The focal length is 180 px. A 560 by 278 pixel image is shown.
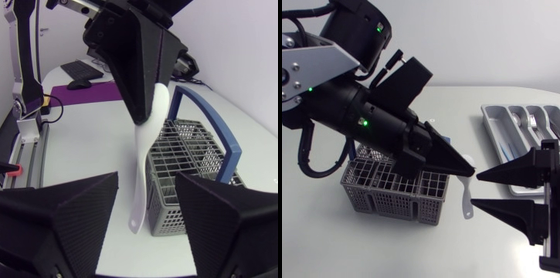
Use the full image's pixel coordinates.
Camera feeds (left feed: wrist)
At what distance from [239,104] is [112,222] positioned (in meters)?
0.847

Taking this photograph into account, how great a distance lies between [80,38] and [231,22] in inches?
90.73

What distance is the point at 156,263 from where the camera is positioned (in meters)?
0.245

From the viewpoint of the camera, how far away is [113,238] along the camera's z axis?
0.280 m

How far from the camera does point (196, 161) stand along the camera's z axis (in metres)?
0.286

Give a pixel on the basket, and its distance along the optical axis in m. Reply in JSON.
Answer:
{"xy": [191, 167], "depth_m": 0.278}

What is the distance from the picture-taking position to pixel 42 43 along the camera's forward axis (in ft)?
6.990

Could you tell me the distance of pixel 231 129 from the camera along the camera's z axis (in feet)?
2.060

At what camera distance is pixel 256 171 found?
1.448 feet

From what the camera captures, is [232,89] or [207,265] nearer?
[207,265]

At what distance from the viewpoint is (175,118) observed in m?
0.387

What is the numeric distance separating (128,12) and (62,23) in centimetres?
278.3

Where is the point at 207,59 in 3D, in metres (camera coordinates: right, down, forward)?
(0.436, -0.506, 0.971)

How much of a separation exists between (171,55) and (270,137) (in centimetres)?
72.5

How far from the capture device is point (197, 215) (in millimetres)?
76

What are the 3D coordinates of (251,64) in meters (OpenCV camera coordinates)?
(0.551, -0.364, 0.678)

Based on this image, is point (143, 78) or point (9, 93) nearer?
point (143, 78)

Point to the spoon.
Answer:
[140,167]
